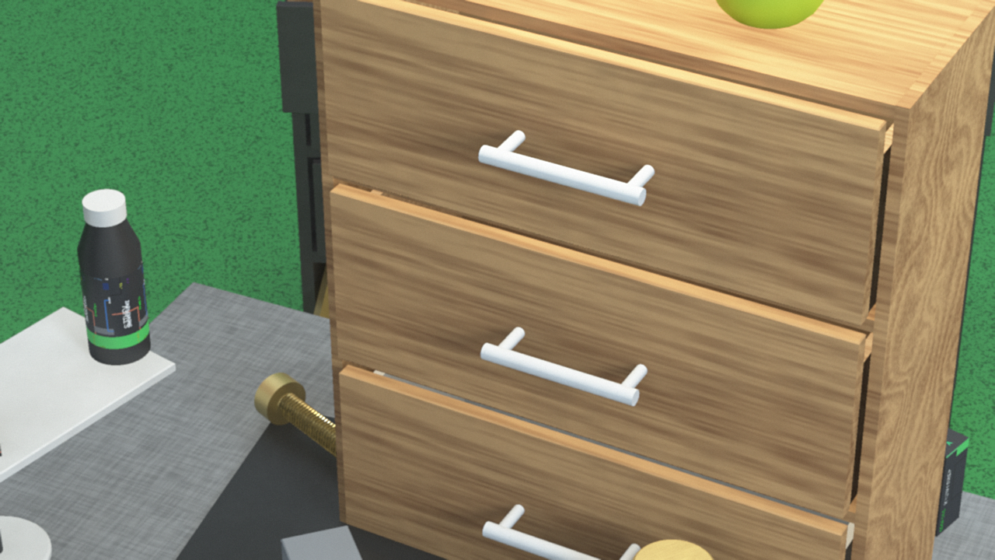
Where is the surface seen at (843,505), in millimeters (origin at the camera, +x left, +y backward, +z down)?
(-222, -1550, 144)

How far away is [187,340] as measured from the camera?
6.612ft

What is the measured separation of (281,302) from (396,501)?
1520mm

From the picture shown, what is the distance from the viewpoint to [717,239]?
149.4cm

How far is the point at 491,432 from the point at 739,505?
0.187 meters

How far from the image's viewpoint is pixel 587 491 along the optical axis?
1.655 m

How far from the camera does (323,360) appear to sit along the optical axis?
1990 millimetres

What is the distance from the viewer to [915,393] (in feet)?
5.195

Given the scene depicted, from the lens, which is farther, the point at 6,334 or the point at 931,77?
the point at 6,334

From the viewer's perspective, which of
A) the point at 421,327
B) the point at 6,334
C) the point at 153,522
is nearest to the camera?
the point at 421,327

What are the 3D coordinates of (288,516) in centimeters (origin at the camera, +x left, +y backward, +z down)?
(15.7, -181.7, 17.7)

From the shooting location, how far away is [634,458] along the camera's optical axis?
163.1 centimetres

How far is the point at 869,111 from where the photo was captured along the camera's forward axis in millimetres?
1409

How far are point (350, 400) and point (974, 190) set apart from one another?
1.521ft

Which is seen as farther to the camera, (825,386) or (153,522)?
(153,522)

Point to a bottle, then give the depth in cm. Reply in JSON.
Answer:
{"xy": [112, 281], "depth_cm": 172.9}

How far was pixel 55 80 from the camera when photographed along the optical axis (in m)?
3.776

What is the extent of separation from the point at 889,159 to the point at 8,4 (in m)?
2.786
